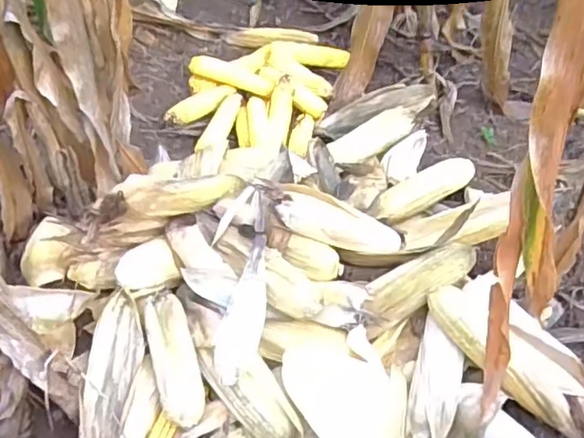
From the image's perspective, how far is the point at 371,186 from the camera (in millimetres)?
1067

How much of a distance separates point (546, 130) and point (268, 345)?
0.471 m

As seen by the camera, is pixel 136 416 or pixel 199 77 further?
pixel 199 77

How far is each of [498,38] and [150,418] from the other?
3.264ft

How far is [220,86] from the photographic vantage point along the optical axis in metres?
1.392

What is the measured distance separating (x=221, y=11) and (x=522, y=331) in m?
1.267

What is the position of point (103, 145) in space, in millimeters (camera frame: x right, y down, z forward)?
(-286, -112, 920)

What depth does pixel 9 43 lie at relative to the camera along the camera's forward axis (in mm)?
789

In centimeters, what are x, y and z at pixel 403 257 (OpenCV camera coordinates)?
(17.6, 6.1, 95.8)

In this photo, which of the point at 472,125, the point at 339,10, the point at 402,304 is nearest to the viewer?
the point at 402,304

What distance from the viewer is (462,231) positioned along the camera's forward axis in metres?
0.914

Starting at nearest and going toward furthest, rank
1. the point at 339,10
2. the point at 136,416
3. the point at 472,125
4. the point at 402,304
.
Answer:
the point at 136,416, the point at 402,304, the point at 472,125, the point at 339,10

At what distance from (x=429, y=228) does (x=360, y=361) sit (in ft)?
0.953

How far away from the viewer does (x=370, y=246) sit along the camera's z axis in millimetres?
956

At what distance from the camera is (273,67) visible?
4.826 feet

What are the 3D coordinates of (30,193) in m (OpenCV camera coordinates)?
(-0.436, -0.042, 1.010)

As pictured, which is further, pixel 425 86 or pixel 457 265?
pixel 425 86

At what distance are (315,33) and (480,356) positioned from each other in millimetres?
1066

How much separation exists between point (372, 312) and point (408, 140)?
0.484m

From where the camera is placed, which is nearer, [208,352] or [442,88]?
[208,352]

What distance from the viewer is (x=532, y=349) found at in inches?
33.16

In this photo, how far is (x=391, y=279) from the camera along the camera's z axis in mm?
921

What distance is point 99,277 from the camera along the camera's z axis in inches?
38.87
